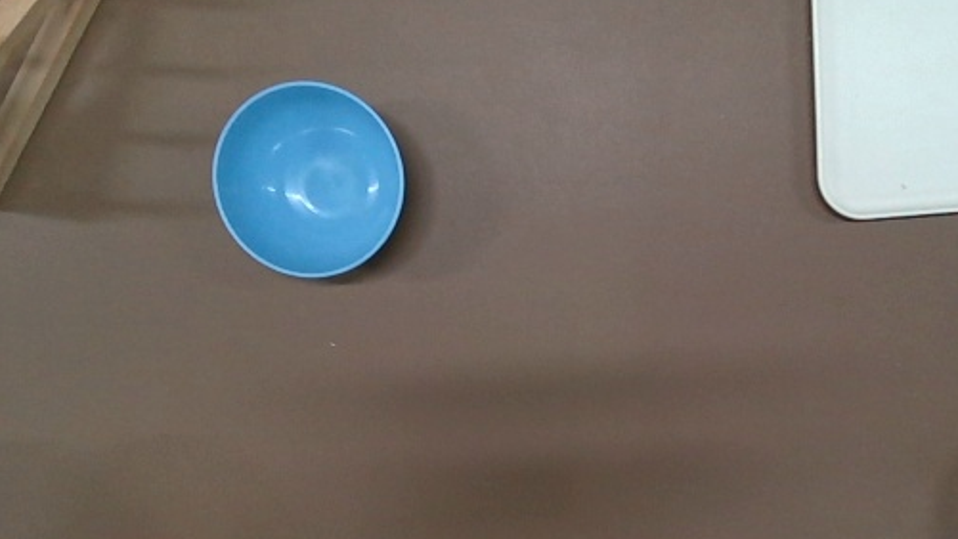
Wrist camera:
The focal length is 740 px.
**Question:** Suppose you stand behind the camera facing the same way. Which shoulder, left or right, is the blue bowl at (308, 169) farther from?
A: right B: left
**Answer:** A

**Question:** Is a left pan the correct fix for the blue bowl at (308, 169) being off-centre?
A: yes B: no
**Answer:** A

